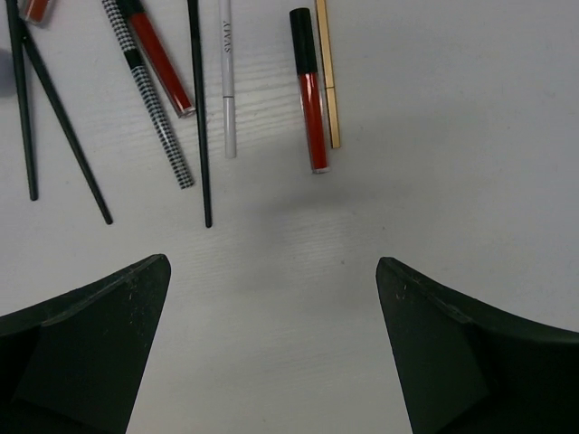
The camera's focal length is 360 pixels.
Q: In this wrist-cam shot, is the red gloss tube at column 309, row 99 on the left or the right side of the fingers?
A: It's right for the red gloss tube at column 309, row 99.
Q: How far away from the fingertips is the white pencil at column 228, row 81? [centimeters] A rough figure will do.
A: That's about 14 centimeters.
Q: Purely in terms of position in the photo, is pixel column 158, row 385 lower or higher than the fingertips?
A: In the photo, pixel column 158, row 385 appears lower than the fingertips.
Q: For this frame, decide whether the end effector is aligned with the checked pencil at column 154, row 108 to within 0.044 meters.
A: no
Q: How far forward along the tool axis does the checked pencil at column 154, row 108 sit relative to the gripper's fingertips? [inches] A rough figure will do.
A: Estimated 5 inches.
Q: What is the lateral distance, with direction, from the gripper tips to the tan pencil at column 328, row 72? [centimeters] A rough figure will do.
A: 3 centimeters to the right, roughly.
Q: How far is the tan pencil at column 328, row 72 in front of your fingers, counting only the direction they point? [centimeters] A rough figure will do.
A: 14 centimeters along the approach axis.
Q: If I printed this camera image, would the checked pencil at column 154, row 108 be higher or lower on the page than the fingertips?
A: In the camera image, the checked pencil at column 154, row 108 appears higher than the fingertips.
